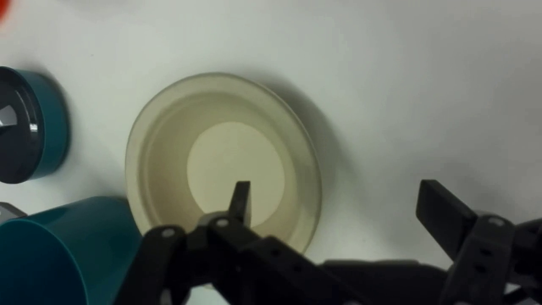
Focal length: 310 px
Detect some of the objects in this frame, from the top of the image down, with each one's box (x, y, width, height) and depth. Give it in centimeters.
1. teal jar with black lid: [0, 67, 68, 117], 28.6 cm
2. beige paper bowl: [125, 73, 196, 179], 26.1 cm
3. teal plastic cup: [0, 197, 141, 108], 22.4 cm

